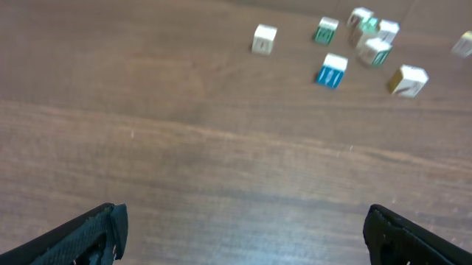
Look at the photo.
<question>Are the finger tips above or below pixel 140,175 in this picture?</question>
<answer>The finger tips appear below pixel 140,175 in the picture.</answer>
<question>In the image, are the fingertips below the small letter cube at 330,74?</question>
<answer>Yes.</answer>
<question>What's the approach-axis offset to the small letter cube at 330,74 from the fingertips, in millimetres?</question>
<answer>The small letter cube at 330,74: 260 millimetres.</answer>
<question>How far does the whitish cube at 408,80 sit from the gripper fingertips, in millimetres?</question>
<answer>Estimated at 349 millimetres.</answer>
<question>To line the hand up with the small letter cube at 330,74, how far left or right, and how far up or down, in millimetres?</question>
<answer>Just 127 millimetres right and 0 millimetres up.</answer>
